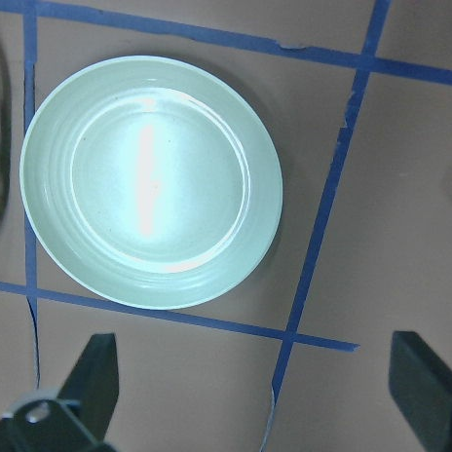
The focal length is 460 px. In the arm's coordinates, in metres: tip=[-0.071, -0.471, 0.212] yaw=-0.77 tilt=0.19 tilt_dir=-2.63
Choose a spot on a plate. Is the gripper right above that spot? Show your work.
Plate: at (150, 174)
Going straight down, the gripper lands at: (254, 183)
Gap right in the image: about -0.081 m
Gap up in the image: about 0.005 m
Image right, in the arm's axes = (cos(yaw), sin(yaw)) = (cos(-0.77), sin(-0.77)) = (0.718, -0.696)
Image up, in the arm's axes = (-sin(yaw), cos(yaw)) = (0.696, 0.718)
Move = gap right * image right + gap up * image up = -0.081 * (0.718, -0.696) + 0.005 * (0.696, 0.718) = (-0.055, 0.060) m
Target = tip + move = (-0.071, -0.471) + (-0.055, 0.060) = (-0.126, -0.411) m
Distance to move = sqrt((-0.055)^2 + 0.060^2) = 0.081 m
Lined up (within 0.02 m)? 0.081 >= 0.02, so no
